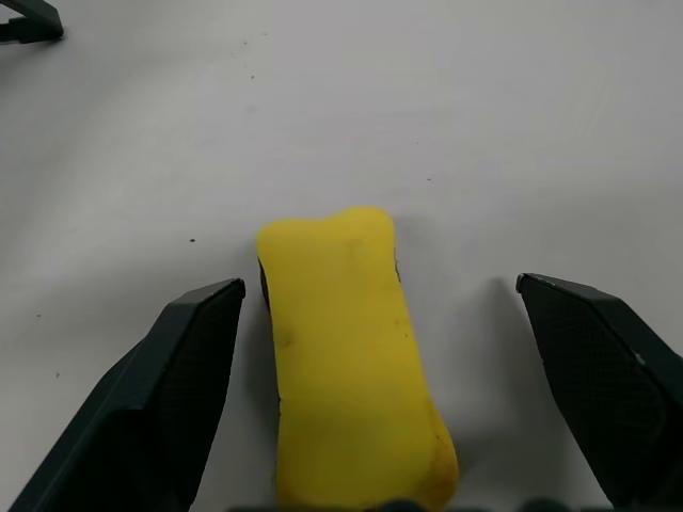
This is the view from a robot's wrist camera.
[INFO] 3D distance between the yellow eraser at pixel (x=348, y=352) and the spot at pixel (x=379, y=457): 2.0 cm.
[INFO] the yellow eraser at pixel (x=348, y=352) depth (from camera): 8.4 cm.
[INFO] the spot at pixel (x=101, y=203) depth from viewpoint: 12.8 cm.
[INFO] est. distance the spot at pixel (x=60, y=31) to the spot at pixel (x=313, y=434): 20.0 cm.
[INFO] the spot at pixel (x=637, y=357) depth (from camera): 6.3 cm.
[INFO] more remote of the spot at pixel (x=60, y=31) and the spot at pixel (x=313, y=434): The spot at pixel (x=60, y=31).
[INFO] the spot at pixel (x=637, y=357) / the spot at pixel (x=101, y=203) distance: 13.8 cm.
[INFO] the spot at pixel (x=152, y=351) depth value: 6.6 cm.
